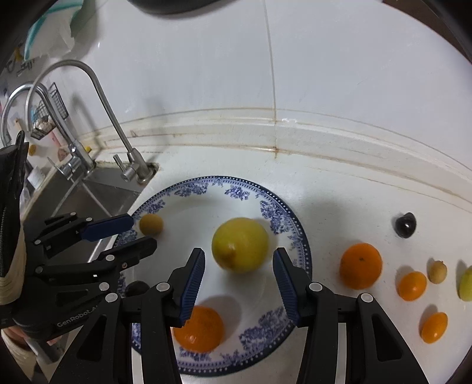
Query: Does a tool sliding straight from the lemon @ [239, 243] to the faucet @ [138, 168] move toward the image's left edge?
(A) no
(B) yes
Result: (B)
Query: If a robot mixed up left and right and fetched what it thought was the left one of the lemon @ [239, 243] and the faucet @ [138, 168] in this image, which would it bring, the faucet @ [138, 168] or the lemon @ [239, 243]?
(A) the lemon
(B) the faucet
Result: (A)
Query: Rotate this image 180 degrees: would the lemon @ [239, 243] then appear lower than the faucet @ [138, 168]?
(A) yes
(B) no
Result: (B)
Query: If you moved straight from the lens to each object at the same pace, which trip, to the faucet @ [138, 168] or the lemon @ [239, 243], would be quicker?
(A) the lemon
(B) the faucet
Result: (A)
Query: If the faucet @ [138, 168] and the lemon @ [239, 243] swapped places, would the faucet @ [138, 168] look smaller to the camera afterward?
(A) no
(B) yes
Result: (A)
